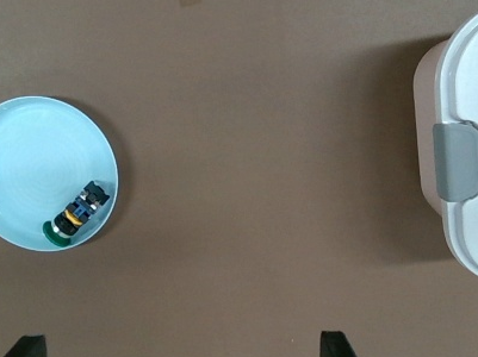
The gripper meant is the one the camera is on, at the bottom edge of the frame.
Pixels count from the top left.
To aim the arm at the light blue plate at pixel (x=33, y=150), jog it 8.1 in to the left and 1.9 in up.
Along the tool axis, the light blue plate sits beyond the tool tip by 15.1 in.
